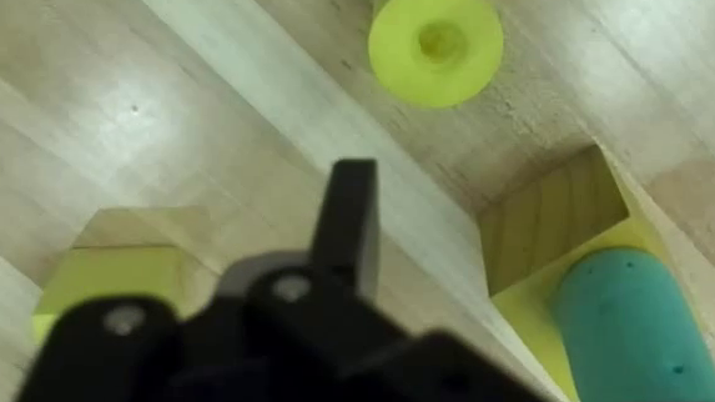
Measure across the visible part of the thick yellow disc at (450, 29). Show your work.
Actual span ≈ 3.7 cm
Endpoints: (368, 29), (503, 29)
Span in the image = 503 - 368 = 135 px
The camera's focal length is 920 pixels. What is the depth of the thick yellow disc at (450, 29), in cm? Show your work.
Distance from the camera = focal length · actual span / span in the image = 920 · 3.7 / 135 = 25.2 cm
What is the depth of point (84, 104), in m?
0.297
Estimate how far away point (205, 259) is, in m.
0.322
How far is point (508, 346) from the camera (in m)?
0.345
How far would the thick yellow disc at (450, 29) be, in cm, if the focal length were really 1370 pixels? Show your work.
Distance from the camera = focal length · actual span / span in the image = 1370 · 3.7 / 135 = 37.5 cm
